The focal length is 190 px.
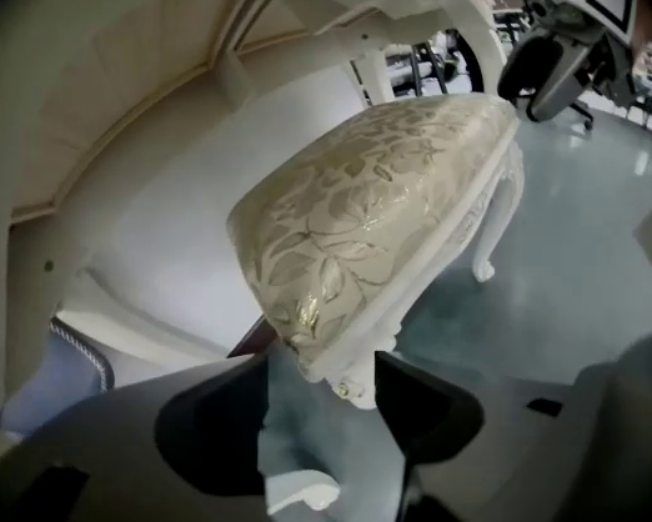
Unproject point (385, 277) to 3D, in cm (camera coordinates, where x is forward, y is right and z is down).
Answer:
(10.0, 3.2, 0.9)

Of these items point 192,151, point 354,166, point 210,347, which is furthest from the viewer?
point 210,347

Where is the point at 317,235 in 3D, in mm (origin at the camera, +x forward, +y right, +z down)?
(112, -5, -15)

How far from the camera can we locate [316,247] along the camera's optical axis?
10.8 cm

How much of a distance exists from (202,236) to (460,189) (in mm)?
451

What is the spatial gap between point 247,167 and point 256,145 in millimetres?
59

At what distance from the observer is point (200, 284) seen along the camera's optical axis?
39.5 centimetres

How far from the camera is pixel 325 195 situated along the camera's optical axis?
5.11 inches

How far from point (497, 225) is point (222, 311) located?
0.64m

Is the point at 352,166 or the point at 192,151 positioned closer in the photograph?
the point at 352,166

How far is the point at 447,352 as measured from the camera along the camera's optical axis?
0.36 metres

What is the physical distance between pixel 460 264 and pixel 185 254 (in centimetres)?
68.5

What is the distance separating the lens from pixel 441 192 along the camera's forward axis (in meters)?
0.11

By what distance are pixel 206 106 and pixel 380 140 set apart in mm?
389

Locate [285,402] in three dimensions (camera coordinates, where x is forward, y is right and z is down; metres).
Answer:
(0.432, -0.110, 0.387)

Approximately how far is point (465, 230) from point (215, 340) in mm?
580

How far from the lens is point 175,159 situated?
0.948 ft

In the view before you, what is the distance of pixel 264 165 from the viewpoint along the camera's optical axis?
1.373ft

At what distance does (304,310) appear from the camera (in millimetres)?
97

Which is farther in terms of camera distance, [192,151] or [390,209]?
[192,151]

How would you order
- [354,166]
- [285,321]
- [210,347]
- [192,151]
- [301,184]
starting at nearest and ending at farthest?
[285,321] → [354,166] → [301,184] → [192,151] → [210,347]

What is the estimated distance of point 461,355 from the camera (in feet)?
1.11

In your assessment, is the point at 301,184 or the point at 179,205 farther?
the point at 179,205
